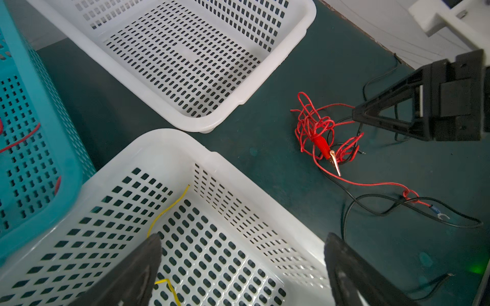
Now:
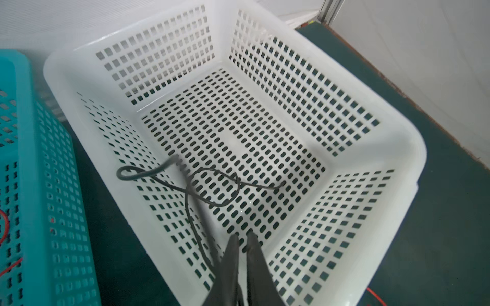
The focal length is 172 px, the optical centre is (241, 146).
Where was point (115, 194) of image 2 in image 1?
[82, 44]
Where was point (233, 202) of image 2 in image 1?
[190, 92]
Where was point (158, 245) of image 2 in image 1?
[118, 68]
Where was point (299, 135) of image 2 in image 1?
[242, 41]
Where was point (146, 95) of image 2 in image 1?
[104, 21]
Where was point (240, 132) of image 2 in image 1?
[191, 45]
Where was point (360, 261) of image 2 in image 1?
[260, 68]
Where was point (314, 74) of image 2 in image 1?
out of view
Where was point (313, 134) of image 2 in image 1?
[251, 37]
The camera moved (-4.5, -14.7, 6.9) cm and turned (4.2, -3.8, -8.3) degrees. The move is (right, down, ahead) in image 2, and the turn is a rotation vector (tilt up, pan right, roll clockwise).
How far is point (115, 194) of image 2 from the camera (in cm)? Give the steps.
Match in image 1: (82, 44)
Lens distortion: small, but non-square pixels can throw off triangulation
Depth: about 13.3 cm
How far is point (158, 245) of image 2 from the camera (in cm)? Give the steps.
Match in image 1: (118, 68)
Lens distortion: small, but non-square pixels can throw off triangulation
Depth: about 12.4 cm
